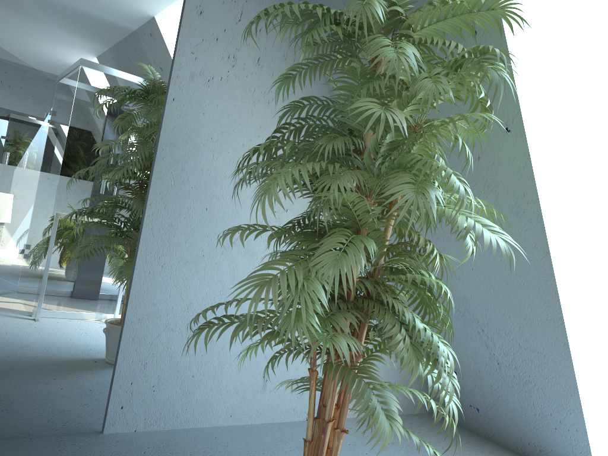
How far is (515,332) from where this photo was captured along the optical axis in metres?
2.64

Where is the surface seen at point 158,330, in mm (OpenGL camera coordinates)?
(-679, -479, -2464)

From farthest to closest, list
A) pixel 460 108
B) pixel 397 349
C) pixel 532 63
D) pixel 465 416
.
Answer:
pixel 465 416, pixel 460 108, pixel 532 63, pixel 397 349

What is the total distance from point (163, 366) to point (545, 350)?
1.83m

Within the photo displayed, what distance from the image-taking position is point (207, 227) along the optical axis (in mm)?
2553

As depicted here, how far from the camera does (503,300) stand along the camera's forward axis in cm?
260

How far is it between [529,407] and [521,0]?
6.73ft

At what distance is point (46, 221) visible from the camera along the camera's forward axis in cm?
216

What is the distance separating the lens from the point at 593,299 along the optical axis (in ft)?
8.18

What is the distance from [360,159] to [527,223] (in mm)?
986

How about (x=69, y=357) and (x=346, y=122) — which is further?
(x=69, y=357)

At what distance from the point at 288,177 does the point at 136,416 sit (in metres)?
1.65

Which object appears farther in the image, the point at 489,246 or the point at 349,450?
the point at 349,450

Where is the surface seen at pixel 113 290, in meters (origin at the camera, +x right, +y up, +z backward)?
(-0.85, -0.28, -2.34)

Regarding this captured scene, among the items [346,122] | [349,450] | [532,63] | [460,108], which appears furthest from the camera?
[349,450]

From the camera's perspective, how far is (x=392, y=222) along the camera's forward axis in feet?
5.58

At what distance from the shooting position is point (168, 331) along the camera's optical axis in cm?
249

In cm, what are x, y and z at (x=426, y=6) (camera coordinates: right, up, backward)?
(38, 69, -165)

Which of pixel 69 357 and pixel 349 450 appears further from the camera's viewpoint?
pixel 349 450

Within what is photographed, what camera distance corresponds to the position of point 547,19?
6.82 feet

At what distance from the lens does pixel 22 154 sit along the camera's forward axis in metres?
2.09

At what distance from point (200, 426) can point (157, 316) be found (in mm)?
630

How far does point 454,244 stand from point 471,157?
527mm
